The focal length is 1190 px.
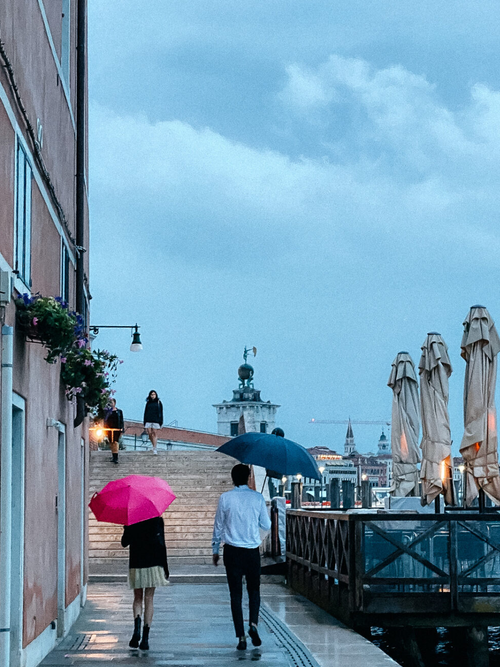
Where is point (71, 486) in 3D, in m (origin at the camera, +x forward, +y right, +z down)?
(15.20, -2.29, 1.96)

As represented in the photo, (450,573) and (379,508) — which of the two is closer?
(450,573)

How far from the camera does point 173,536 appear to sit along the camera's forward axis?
82.6 feet

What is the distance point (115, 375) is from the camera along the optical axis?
47.2 feet

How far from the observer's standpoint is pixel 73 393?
13359mm

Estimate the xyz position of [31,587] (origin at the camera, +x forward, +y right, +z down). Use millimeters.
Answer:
(10540, -1947, 2258)

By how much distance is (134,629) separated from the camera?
13.4 m

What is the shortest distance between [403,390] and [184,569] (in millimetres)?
5472

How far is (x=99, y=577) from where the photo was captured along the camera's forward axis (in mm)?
21121

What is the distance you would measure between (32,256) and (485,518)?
18.9ft

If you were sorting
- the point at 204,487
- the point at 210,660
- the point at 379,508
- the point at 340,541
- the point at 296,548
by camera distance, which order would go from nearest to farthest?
the point at 210,660
the point at 340,541
the point at 296,548
the point at 379,508
the point at 204,487

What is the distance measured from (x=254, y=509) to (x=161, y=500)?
938 mm

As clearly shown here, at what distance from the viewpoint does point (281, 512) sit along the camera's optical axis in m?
22.9

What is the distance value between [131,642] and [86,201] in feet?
31.9

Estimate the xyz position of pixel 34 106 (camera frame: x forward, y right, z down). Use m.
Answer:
(11.27, -2.04, -2.15)

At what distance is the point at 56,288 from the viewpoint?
13.6m

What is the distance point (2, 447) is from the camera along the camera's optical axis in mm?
8676

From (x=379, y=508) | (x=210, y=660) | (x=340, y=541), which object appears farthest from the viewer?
(x=379, y=508)

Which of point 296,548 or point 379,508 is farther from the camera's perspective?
point 379,508

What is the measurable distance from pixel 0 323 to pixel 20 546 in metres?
2.11

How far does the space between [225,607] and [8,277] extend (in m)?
8.69

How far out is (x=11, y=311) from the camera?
947cm
